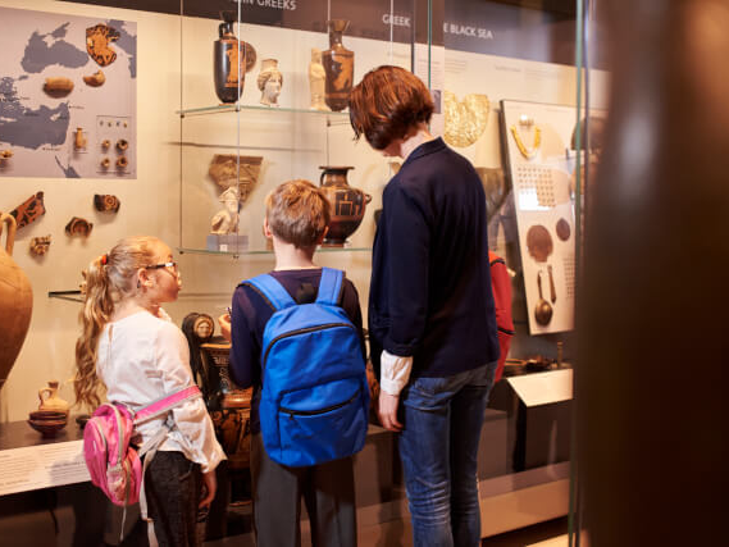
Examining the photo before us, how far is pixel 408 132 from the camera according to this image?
82.6 inches

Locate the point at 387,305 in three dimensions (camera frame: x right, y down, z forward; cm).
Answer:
(6, 9, 207)

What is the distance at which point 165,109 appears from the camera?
285 cm

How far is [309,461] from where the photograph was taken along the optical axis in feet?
6.75

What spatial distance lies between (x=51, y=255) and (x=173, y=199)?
0.49m

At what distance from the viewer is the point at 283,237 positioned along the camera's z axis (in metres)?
2.15

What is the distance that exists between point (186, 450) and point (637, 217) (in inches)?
81.7

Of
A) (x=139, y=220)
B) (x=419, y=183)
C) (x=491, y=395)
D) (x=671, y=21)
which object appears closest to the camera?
(x=671, y=21)

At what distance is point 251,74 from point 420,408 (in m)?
1.53

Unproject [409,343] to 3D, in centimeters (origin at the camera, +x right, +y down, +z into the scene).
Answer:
(12, 19, 198)

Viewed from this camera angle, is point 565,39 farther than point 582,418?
Yes

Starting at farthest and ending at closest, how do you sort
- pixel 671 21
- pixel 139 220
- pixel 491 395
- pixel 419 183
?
pixel 491 395 → pixel 139 220 → pixel 419 183 → pixel 671 21

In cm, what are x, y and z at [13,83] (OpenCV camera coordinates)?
(-114, -61, 242)

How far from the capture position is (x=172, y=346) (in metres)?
2.10

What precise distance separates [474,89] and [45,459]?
2372mm

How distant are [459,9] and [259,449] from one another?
7.15ft

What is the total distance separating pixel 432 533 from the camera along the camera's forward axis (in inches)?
82.8

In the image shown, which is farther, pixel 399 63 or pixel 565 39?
pixel 565 39

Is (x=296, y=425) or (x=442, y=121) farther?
(x=442, y=121)

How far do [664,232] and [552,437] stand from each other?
3595mm

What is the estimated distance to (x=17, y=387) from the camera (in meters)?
2.34

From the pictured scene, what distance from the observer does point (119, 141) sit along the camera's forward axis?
8.97 ft

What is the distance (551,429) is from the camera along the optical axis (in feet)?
11.9
